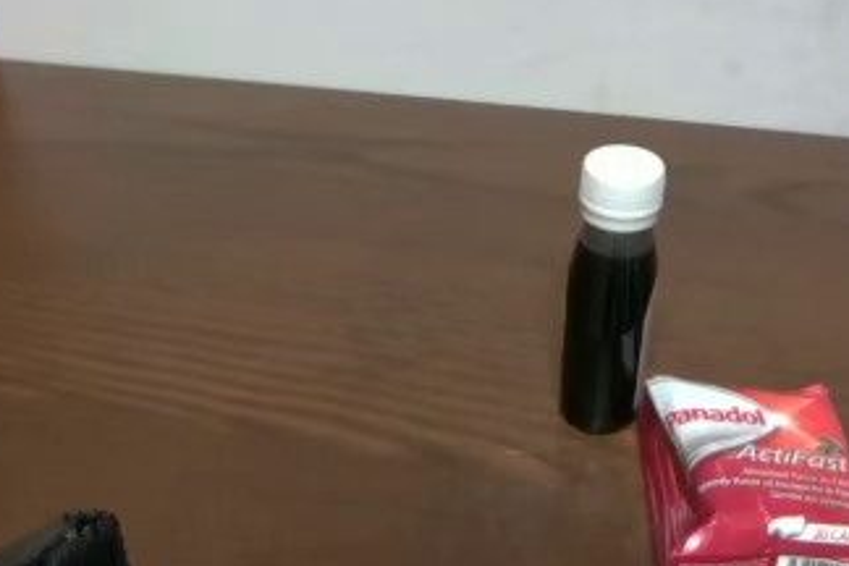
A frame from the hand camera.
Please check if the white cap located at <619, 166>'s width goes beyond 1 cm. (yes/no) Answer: Yes
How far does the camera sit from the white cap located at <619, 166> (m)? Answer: Approximately 0.302 m
